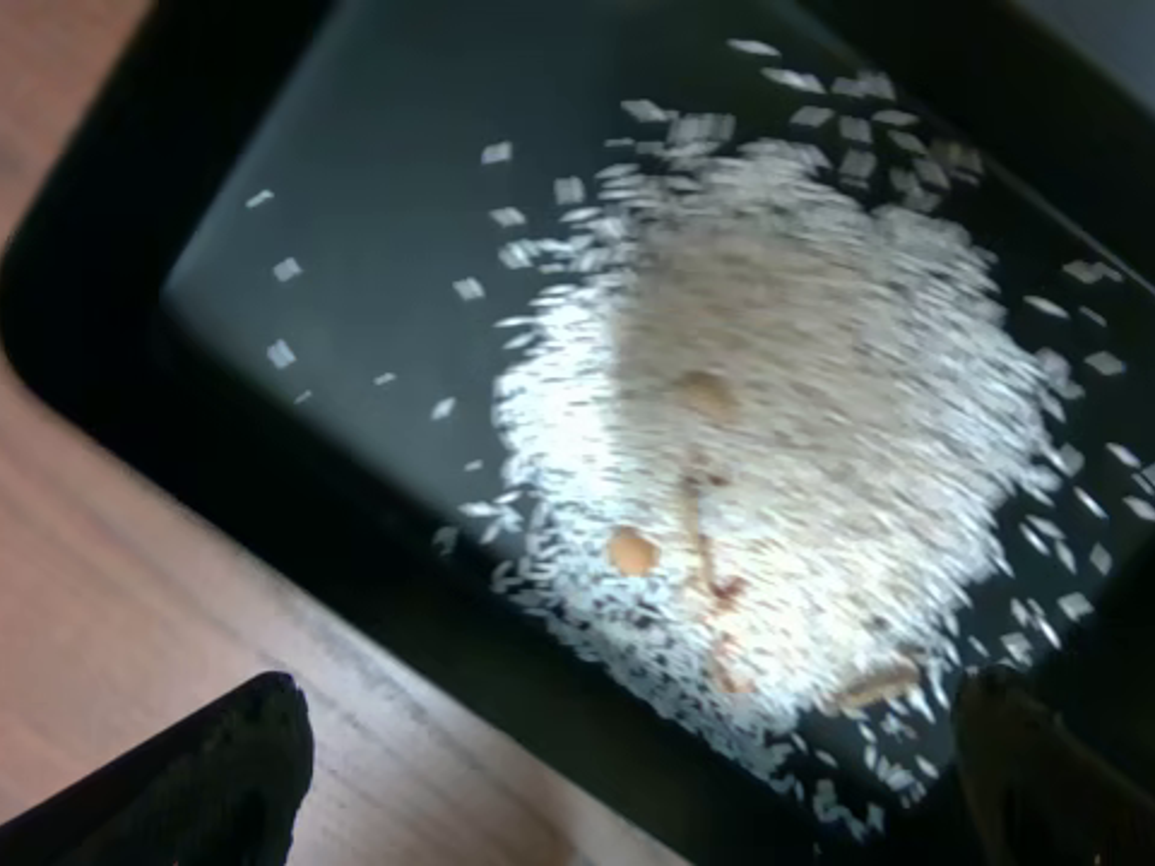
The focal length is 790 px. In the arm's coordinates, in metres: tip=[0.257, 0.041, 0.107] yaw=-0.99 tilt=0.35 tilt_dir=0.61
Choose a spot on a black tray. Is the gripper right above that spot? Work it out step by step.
Black tray: pixel (131, 371)
Where the gripper would land: (627, 516)
Error right in the picture: about -0.128 m
Error up in the picture: about 0.036 m
Picture right, in the arm's axes = (cos(yaw), sin(yaw)) = (cos(-0.99), sin(-0.99)) = (0.549, -0.836)
Picture up, in the arm's axes = (-sin(yaw), cos(yaw)) = (0.836, 0.549)
Move = error right * picture right + error up * picture up = -0.128 * (0.549, -0.836) + 0.036 * (0.836, 0.549) = (-0.040, 0.127) m
Target = tip + move = (0.257, 0.041) + (-0.040, 0.127) = (0.217, 0.168) m
Distance to move = sqrt((-0.040)^2 + 0.127^2) = 0.133 m
Lined up (within 0.02 m)? 0.133 >= 0.02, so no
